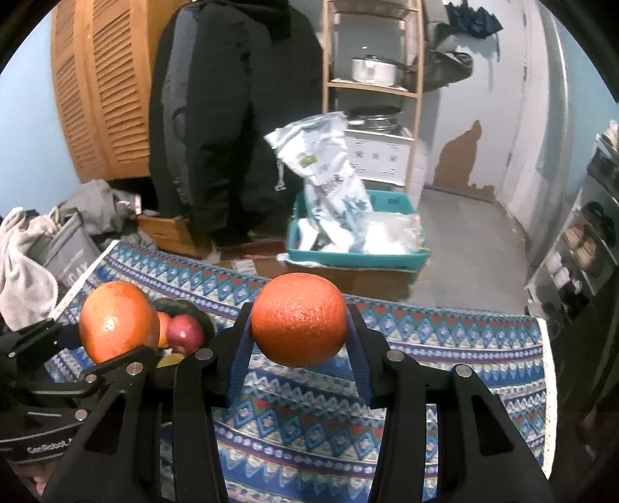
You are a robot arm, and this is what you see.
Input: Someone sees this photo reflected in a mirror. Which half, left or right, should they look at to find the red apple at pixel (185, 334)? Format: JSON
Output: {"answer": "right"}
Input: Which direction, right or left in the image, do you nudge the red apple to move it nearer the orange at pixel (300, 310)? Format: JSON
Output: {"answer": "right"}
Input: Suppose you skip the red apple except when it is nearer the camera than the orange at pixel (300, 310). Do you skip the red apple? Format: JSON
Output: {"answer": "yes"}
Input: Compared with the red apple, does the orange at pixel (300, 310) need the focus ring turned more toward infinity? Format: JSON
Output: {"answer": "no"}
